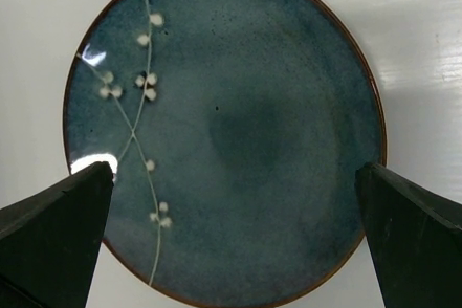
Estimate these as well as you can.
Is the separation between the plate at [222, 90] and the tool tip below 7 inches?
Answer: yes
